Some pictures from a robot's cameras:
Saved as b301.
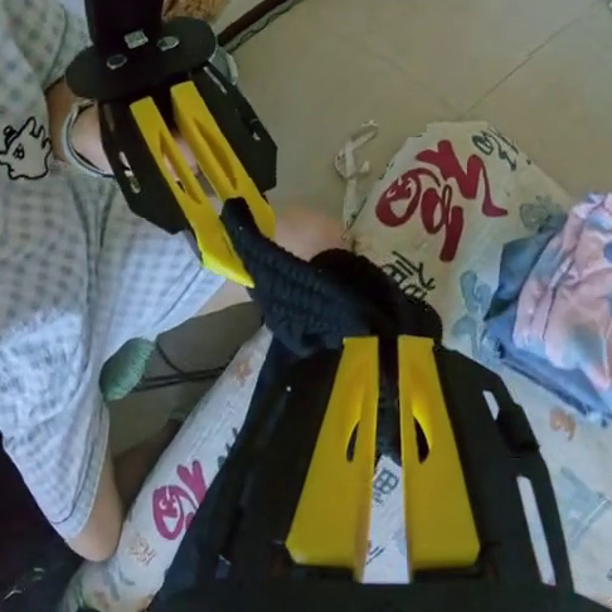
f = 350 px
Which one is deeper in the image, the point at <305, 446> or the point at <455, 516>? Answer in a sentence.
Comparing the point at <305, 446> and the point at <455, 516>, the more distant object is the point at <305, 446>.
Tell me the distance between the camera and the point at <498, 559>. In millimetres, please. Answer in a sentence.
In this image, the depth of the point at <498, 559> is roughly 46 mm.
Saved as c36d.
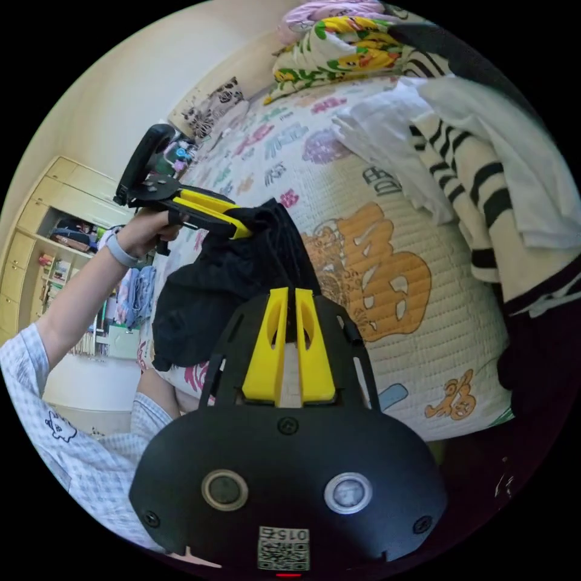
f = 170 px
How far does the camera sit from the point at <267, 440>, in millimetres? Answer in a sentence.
By my estimate, the point at <267, 440> is 40 mm from the camera.
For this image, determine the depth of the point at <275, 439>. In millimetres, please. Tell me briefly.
The point at <275, 439> sits 41 mm from the camera.
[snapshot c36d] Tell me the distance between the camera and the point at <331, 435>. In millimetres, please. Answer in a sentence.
In camera coordinates, the point at <331, 435> has a depth of 41 mm.
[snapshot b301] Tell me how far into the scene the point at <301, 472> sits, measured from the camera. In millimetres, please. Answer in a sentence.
The photo places the point at <301, 472> at a depth of 71 mm.
